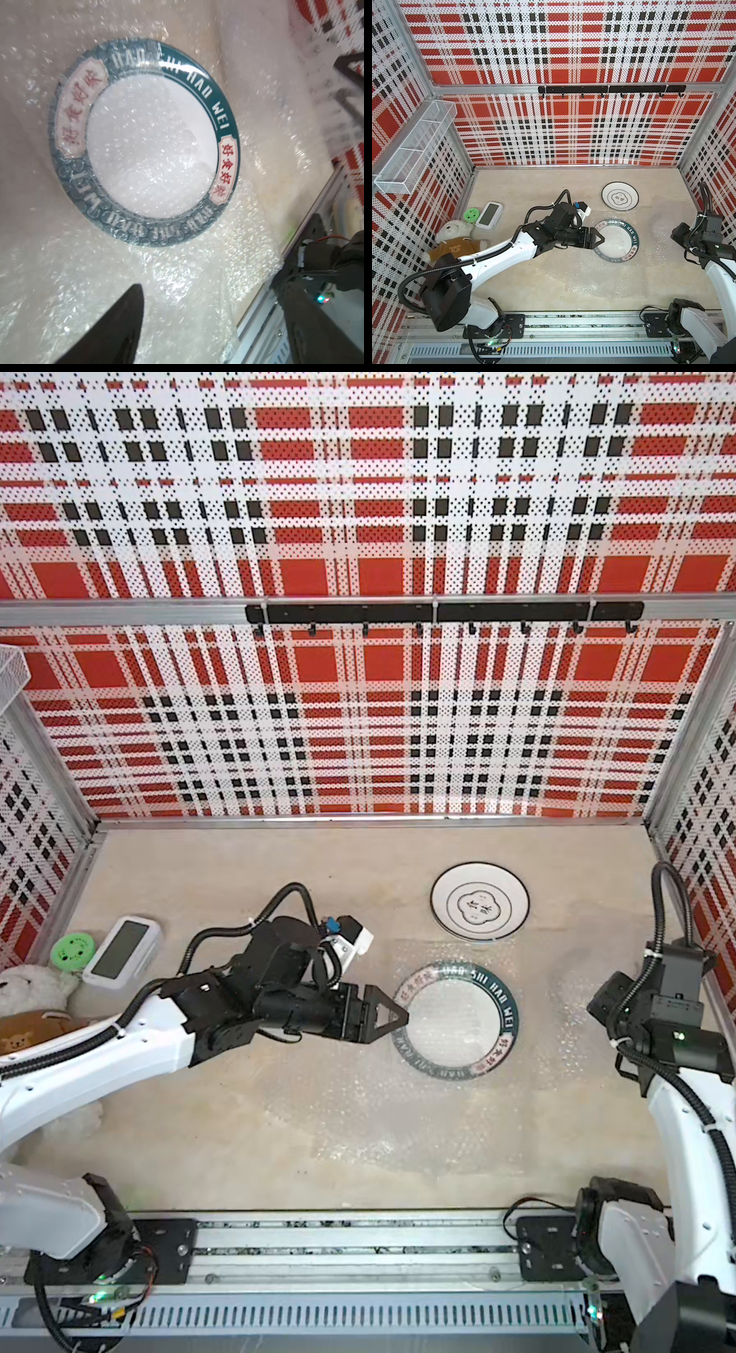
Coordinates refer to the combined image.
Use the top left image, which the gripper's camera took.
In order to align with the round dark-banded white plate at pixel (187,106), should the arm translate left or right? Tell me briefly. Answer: Left, judging by the image.
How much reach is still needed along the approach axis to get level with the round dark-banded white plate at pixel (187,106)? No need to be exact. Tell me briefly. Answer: Still 22 cm.
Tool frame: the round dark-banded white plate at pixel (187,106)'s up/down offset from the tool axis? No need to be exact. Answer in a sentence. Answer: Nudge it 5 cm up.
